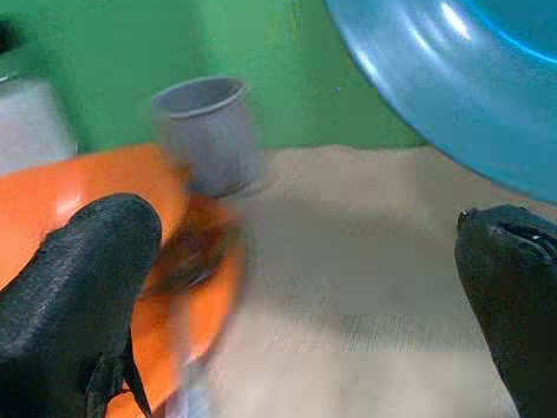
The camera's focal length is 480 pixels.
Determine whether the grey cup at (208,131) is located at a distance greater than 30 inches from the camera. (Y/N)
N
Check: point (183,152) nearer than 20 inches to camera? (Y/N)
Y
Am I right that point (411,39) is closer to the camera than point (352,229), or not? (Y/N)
Y
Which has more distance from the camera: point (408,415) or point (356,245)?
point (356,245)
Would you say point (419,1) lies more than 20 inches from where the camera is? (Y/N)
N
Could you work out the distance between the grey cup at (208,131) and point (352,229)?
roughly 4.9 inches
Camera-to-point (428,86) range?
roughly 7.4 inches
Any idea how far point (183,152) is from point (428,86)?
roughly 8.3 inches
